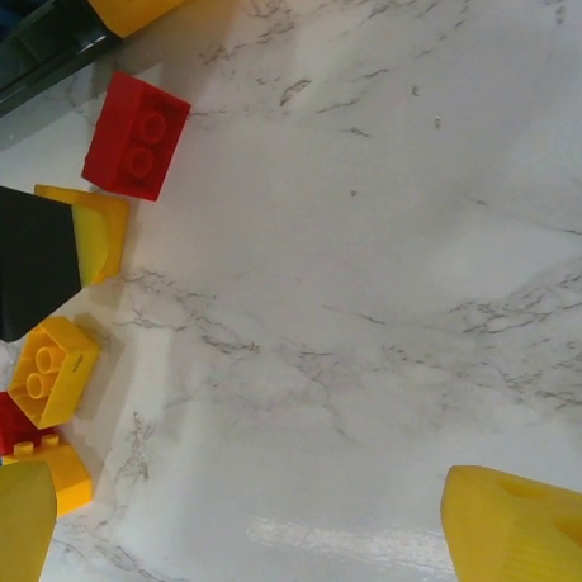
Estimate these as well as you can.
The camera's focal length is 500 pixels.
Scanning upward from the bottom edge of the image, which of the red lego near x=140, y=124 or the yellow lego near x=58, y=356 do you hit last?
The red lego
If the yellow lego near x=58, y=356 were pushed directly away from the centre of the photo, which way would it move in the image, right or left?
Left
